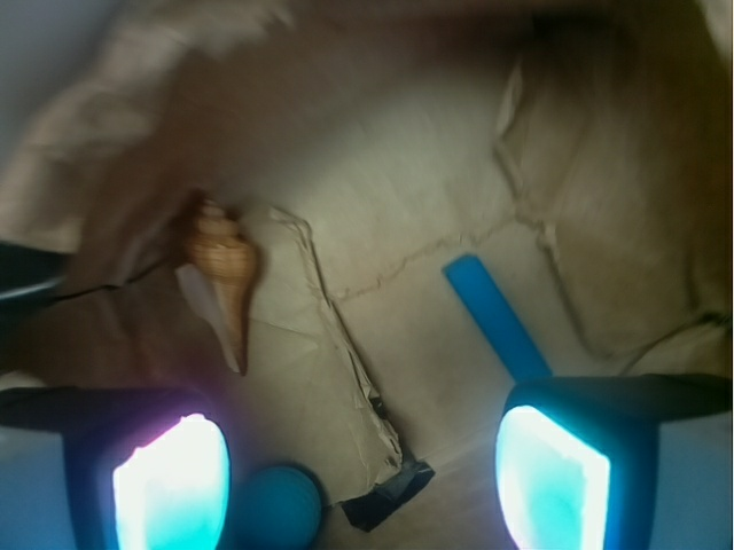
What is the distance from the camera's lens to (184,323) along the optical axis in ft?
0.645

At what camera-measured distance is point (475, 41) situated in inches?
6.52

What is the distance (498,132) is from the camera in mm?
171

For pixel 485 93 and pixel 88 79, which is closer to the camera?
pixel 88 79

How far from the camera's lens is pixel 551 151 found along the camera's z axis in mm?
168

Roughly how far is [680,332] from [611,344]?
0.110ft

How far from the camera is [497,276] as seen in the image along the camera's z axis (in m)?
0.177

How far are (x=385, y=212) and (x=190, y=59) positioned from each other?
0.110 m

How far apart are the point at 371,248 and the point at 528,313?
0.264ft

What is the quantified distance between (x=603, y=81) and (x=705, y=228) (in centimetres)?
8.0

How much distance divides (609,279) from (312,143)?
0.502 ft

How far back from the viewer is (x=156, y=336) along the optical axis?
0.197m

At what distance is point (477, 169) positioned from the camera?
17.4 centimetres

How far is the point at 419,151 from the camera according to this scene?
0.177 metres

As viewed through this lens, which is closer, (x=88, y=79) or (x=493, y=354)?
(x=88, y=79)

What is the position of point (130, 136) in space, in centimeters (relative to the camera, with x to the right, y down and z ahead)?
(-5.7, -3.8, 9.5)

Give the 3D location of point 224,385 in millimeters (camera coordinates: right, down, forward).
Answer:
(-65, 55, 196)

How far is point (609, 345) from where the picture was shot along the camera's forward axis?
17.2cm

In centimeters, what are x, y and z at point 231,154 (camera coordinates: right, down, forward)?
(-5.4, -5.8, 17.1)

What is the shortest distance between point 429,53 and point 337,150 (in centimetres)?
6.0
